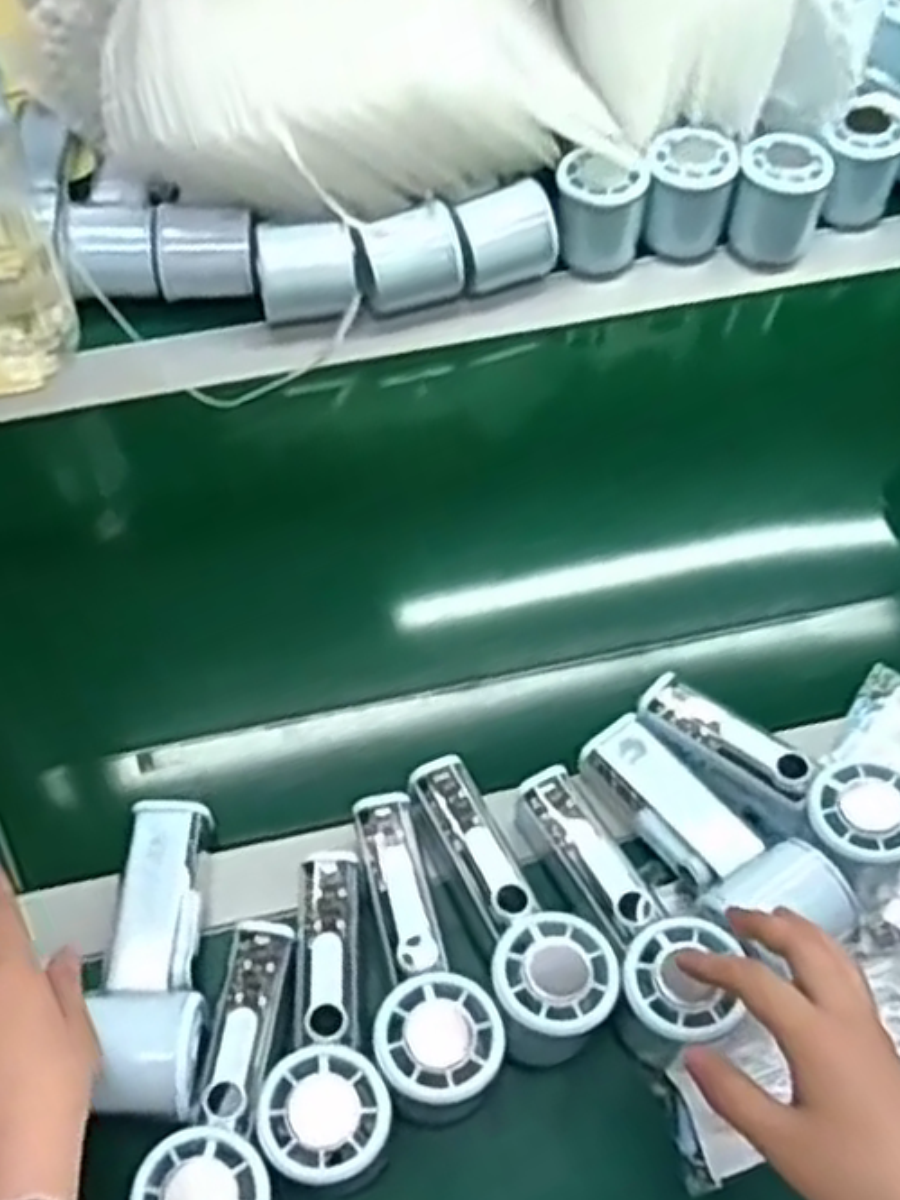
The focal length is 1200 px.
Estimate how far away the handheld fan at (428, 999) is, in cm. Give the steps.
Edges: (356, 806), (481, 1098)
Physical size ≈ 15.3 cm
Size in pixels = √((481 - 356)² + (1098 - 806)²) = 318 px
Distance from the camera = focal length · physical size / size in pixels = 1200 · 15.3 / 318 = 57.7 cm
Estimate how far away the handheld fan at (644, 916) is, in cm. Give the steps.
Edges: (549, 769), (680, 1053)
Physical size ≈ 15.3 cm
Size in pixels = √((680 - 549)² + (1053 - 769)²) = 313 px
Distance from the camera = focal length · physical size / size in pixels = 1200 · 15.3 / 313 = 58.7 cm
